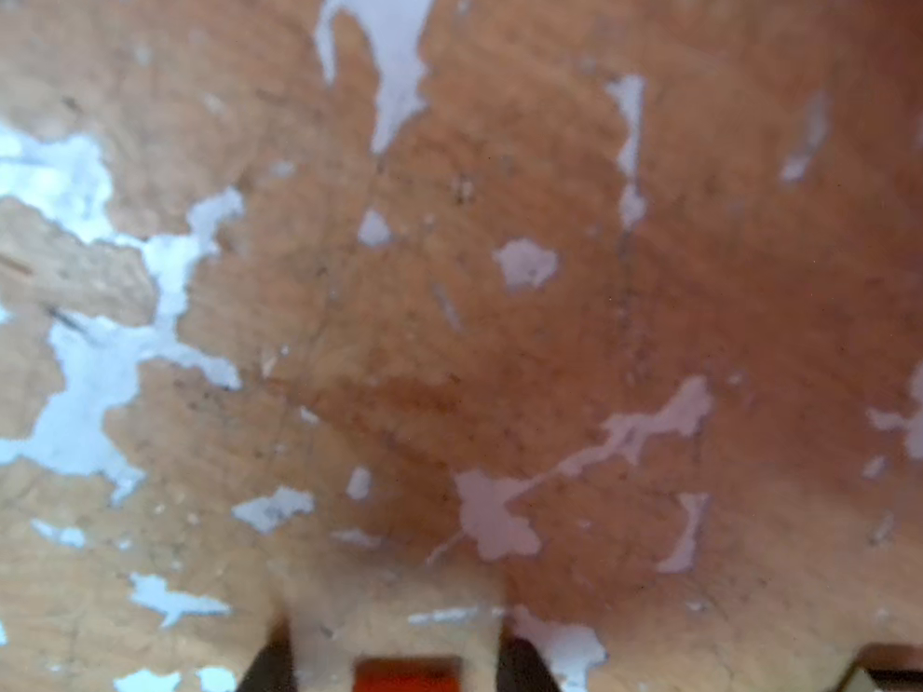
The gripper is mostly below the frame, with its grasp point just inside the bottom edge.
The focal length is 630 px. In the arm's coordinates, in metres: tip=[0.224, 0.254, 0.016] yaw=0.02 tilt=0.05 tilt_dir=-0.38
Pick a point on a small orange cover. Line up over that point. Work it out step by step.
Small orange cover: at (408, 690)
Spot straight below the gripper: (402, 677)
Offset right in the picture ≈ 0.001 m
Offset up in the picture ≈ -0.004 m
Picture right, in the arm's axes = (cos(yaw), sin(yaw)) = (cos(0.02), sin(0.02)) = (1.000, 0.020)
Picture up, in the arm's axes = (-sin(yaw), cos(yaw)) = (-0.020, 1.000)
Move = offset right · picture right + offset up · picture up = 0.001 · (1.000, 0.020) + (-0.004) · (-0.020, 1.000) = (0.001, -0.004) m
Goal = tip + move = (0.224, 0.254) + (0.001, -0.004) = (0.225, 0.250) m
Distance to move = √(0.001² + (-0.004)²) = 0.004 m
Lined up already (within 0.02 m)? 0.004 < 0.02, so yes
